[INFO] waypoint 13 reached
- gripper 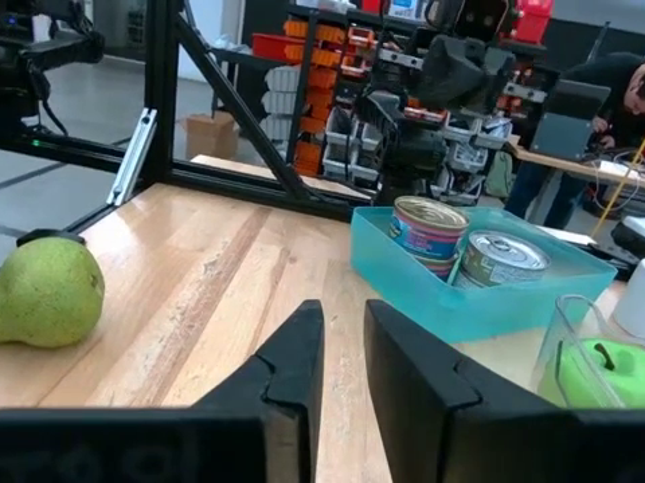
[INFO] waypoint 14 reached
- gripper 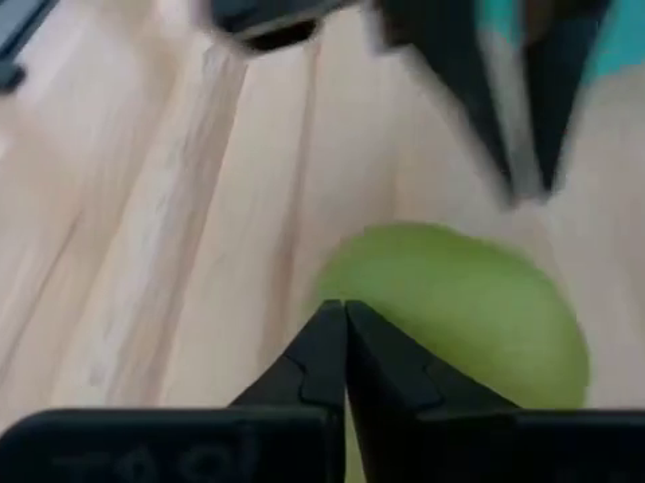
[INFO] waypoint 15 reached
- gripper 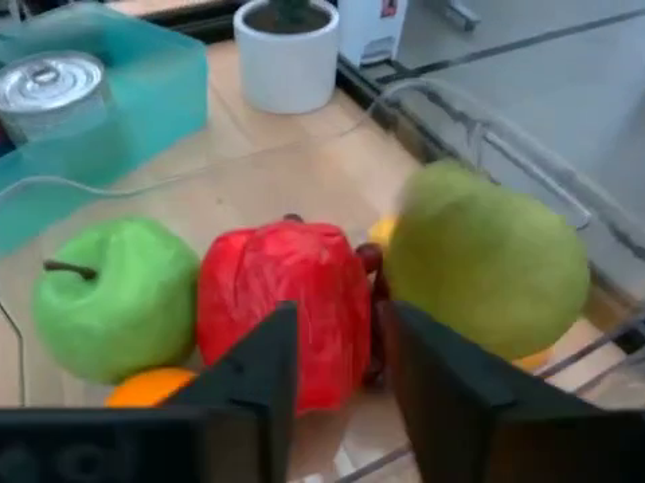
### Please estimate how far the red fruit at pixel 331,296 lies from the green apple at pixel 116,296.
0.090 meters.

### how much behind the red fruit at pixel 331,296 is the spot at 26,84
0.144 meters.

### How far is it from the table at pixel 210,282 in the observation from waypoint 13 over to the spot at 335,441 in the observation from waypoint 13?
0.210 meters.

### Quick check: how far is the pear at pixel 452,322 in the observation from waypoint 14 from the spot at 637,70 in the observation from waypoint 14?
0.232 meters.

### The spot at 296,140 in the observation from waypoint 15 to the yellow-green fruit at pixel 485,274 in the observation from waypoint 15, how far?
0.260 meters.

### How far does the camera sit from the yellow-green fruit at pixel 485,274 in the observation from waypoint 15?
0.175 meters.

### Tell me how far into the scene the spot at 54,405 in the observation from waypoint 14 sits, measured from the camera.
0.166 meters.

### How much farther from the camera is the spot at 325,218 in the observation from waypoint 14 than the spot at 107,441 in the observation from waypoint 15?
0.176 meters.

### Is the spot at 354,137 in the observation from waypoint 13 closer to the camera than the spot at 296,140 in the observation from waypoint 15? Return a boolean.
False

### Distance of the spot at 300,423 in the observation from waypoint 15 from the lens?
0.228 meters.

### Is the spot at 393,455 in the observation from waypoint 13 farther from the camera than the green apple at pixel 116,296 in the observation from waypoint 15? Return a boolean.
False

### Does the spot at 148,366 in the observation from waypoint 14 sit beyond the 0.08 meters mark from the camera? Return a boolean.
True

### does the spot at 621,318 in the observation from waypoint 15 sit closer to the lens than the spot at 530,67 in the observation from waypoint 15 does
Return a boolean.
True

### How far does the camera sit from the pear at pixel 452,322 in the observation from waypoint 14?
0.113 meters.

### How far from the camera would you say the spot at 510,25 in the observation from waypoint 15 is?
2.516 meters.

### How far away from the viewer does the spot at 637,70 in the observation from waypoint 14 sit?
0.253 meters.

